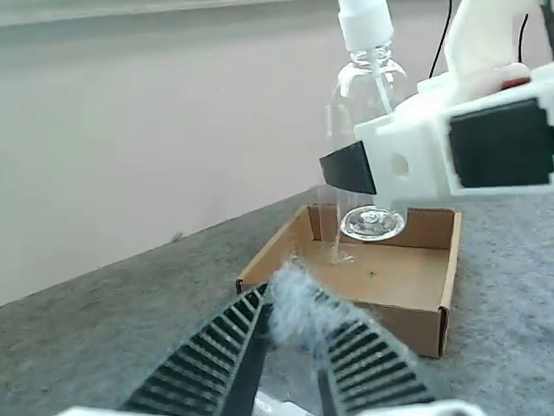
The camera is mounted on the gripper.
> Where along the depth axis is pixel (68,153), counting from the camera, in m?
0.429 m
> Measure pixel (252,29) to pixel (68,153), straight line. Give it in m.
0.235 m
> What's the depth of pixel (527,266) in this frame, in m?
0.374 m
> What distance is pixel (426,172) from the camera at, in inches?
6.4 in
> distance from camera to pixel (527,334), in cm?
30.1 cm
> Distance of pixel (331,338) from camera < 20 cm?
yes
